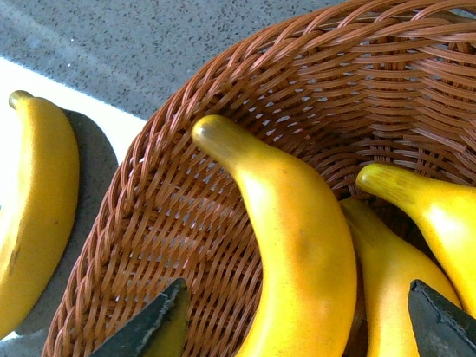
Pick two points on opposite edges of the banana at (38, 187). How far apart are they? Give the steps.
Real span ≈ 15.8 cm
Edge pixels: (21, 321), (49, 101)
Span in the image = √((49 - 21)² + (321 - 101)²) = 222 px
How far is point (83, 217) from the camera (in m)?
0.249
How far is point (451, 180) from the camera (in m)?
0.162
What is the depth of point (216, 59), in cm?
14.4
